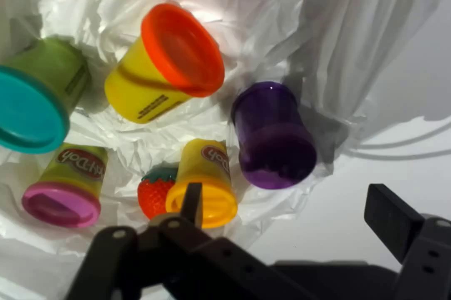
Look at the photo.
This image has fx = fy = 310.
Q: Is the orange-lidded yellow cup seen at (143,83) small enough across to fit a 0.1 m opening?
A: yep
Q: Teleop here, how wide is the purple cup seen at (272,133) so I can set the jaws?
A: 0.040 m
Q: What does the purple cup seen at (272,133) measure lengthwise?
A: 0.068 m
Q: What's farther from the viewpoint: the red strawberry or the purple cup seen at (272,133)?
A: the red strawberry
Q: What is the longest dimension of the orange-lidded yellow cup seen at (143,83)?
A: 0.064 m
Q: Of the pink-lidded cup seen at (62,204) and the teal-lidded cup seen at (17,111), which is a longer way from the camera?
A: the pink-lidded cup
